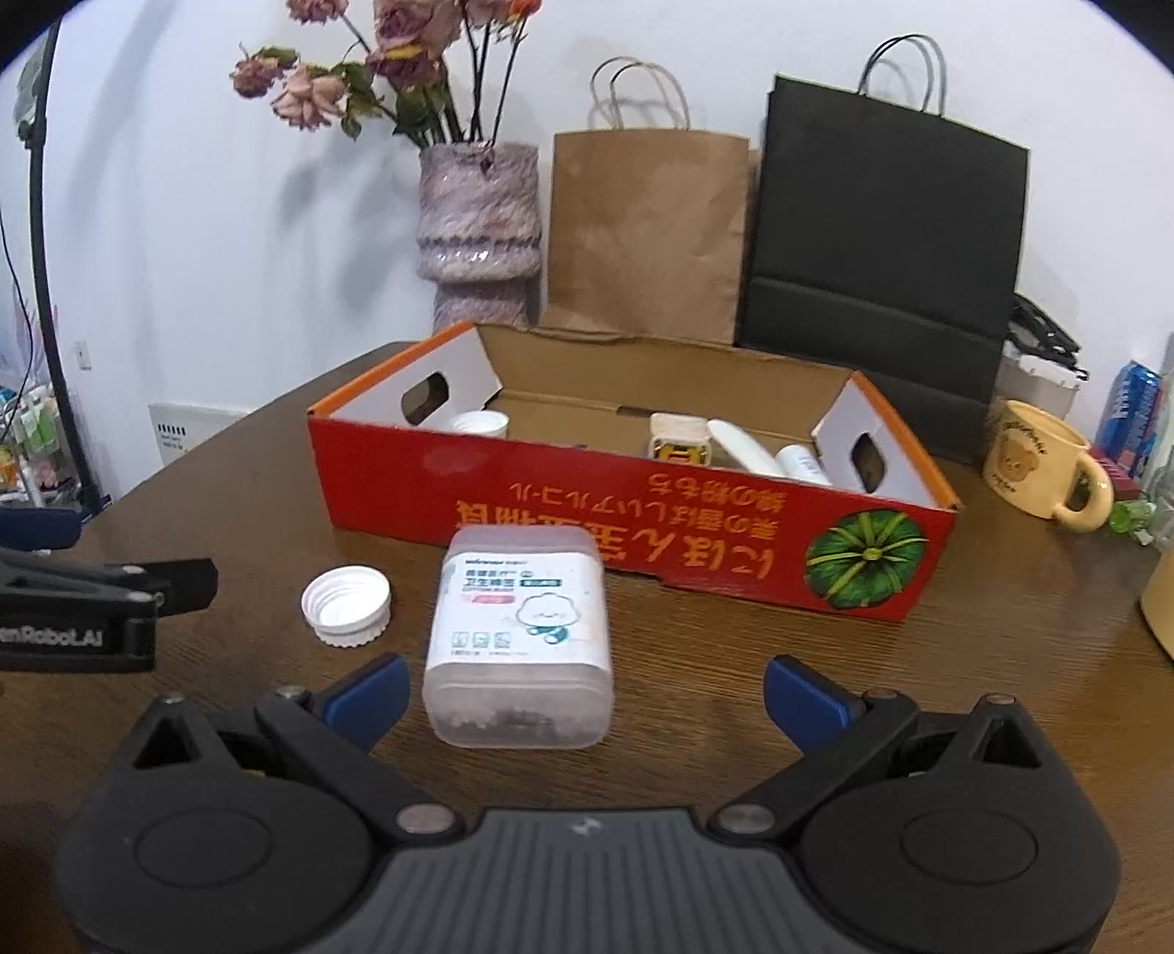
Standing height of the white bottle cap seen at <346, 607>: 0.017 meters
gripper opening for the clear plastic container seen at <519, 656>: 0.060 meters
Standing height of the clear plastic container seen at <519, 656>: 0.045 meters
